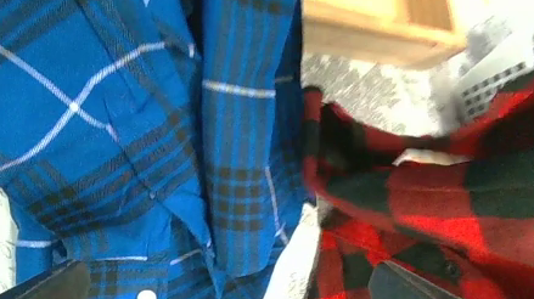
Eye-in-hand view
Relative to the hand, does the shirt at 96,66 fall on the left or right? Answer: left
